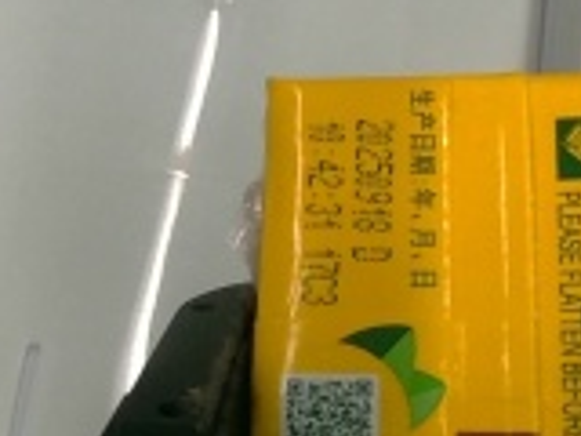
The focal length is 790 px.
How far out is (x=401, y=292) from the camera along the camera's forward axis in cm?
8.5

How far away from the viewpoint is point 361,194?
0.09 m

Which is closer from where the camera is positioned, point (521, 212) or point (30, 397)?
point (521, 212)

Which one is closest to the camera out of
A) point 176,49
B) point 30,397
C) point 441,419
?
point 441,419

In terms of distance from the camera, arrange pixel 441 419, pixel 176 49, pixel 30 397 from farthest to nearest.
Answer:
pixel 176 49 → pixel 30 397 → pixel 441 419

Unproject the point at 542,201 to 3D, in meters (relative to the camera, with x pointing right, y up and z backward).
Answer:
(0.028, 0.002, -0.086)

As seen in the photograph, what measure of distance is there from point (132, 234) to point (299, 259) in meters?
0.13

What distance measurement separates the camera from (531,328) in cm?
8.2

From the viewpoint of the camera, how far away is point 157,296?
200 millimetres

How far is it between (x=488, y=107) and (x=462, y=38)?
124mm

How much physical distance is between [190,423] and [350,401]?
0.02 m

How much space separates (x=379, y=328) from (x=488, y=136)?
2.5 centimetres

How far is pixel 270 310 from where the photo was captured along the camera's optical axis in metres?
0.09

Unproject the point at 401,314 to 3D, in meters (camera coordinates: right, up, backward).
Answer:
(0.012, -0.010, -0.084)

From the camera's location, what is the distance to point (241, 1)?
0.733ft

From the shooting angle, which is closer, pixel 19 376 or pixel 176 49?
pixel 19 376

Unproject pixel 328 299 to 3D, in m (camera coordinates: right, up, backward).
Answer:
(0.004, -0.009, -0.085)

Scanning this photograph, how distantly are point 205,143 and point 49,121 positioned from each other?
4.5 cm

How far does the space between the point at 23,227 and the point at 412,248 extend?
0.497ft

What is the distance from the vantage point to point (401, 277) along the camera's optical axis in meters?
0.09

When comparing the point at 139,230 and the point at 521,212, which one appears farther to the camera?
the point at 139,230

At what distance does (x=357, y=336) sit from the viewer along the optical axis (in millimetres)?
84

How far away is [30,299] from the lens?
0.21m
